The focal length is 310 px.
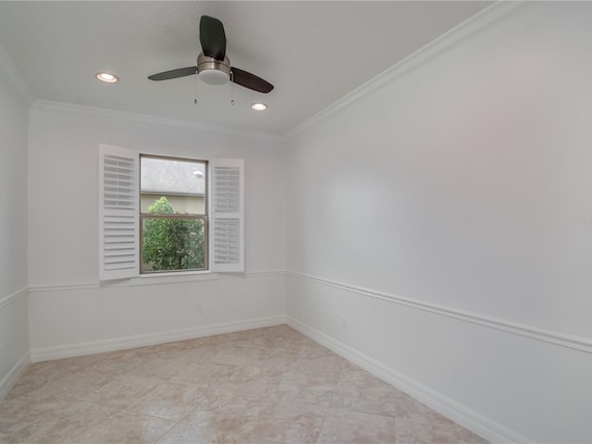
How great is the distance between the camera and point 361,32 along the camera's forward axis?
2.17 meters

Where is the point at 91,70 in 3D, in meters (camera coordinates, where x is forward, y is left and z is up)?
(2.59, 1.74, 1.29)

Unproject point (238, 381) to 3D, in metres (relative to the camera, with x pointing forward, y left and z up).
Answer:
(2.80, 0.53, -1.44)

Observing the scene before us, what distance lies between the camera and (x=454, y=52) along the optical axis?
225 centimetres

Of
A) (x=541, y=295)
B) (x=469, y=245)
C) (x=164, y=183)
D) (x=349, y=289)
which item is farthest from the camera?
(x=164, y=183)

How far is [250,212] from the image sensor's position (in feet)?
14.1

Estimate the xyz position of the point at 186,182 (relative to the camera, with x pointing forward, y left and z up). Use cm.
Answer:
(407, 146, 52)

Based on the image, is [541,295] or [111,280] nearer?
[541,295]

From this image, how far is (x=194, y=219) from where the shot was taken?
4096 mm

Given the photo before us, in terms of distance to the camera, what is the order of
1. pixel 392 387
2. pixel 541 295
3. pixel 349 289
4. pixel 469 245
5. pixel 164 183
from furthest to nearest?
pixel 164 183, pixel 349 289, pixel 392 387, pixel 469 245, pixel 541 295

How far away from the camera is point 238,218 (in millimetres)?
4153

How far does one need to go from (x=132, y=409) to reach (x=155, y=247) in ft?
6.42

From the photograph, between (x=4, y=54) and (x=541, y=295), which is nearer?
(x=541, y=295)

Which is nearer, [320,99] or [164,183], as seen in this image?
[320,99]

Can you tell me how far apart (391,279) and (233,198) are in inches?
91.4

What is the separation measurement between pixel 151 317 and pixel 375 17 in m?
3.75

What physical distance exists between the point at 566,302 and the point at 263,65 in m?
2.57

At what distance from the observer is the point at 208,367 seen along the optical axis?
3.08 meters

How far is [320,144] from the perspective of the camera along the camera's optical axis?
3761 mm

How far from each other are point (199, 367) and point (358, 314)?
65.8 inches

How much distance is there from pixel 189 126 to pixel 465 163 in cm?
319

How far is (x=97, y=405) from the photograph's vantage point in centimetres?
238

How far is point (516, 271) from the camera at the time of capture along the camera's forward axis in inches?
75.0
